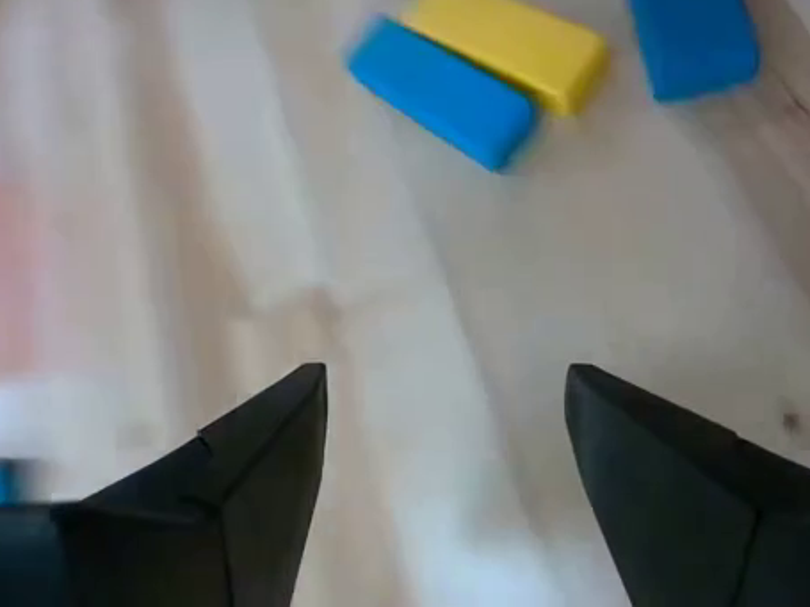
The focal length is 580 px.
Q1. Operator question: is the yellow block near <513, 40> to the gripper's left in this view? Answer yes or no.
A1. no

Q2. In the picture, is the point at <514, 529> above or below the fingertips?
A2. The point at <514, 529> appears below the fingertips in the picture.

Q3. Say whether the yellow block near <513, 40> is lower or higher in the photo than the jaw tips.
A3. In the photo, the yellow block near <513, 40> appears higher than the jaw tips.

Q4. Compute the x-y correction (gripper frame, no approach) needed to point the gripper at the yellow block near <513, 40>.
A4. It's 2.9 centimeters right and 6.9 centimeters up in the gripper's frame.

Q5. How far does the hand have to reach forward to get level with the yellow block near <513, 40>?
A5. The yellow block near <513, 40>: 11.7 centimeters.

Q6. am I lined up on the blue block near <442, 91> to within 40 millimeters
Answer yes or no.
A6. no

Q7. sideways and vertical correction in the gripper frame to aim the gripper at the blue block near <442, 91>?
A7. To center the blue block near <442, 91> on the tool axis, the gripper moves 0.5 centimeters right and 5.3 centimeters up.

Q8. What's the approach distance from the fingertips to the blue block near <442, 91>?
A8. 11.8 centimeters ahead.

